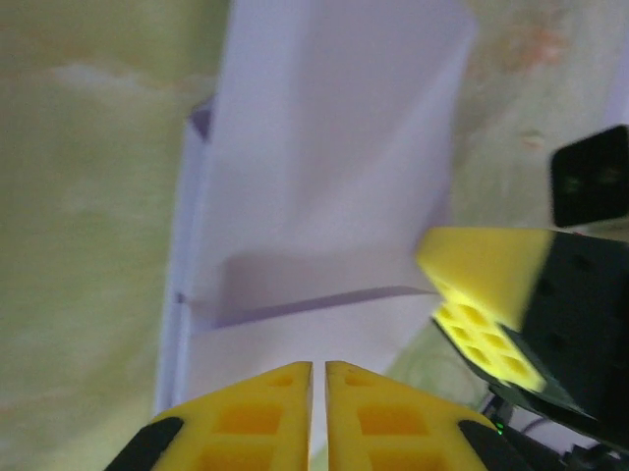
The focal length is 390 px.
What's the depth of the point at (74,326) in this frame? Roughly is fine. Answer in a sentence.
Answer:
I'd say 3 inches.
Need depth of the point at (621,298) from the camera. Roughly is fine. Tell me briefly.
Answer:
Depth: 5 inches.
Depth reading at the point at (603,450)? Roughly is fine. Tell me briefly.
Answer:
13 inches or so.
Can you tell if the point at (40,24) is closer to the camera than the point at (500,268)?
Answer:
Yep
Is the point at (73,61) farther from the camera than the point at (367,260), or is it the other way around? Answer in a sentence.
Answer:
The point at (367,260) is further away.
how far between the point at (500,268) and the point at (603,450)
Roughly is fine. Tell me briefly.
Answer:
Estimated: 13 inches.
